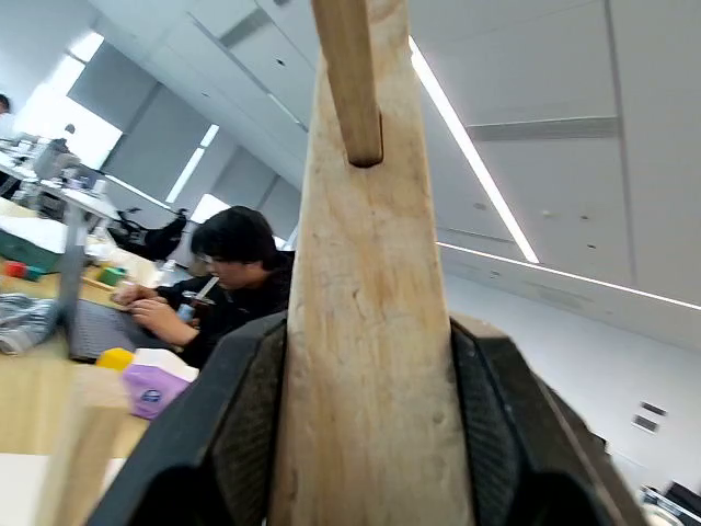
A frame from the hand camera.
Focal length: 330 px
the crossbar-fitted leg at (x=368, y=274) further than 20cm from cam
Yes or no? no
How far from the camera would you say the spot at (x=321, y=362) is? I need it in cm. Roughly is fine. 8cm
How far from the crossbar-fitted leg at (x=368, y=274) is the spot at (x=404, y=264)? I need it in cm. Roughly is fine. 1cm
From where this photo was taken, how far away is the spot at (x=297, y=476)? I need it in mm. 72mm
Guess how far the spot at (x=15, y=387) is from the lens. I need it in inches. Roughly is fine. 19in
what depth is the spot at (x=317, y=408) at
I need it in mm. 77mm
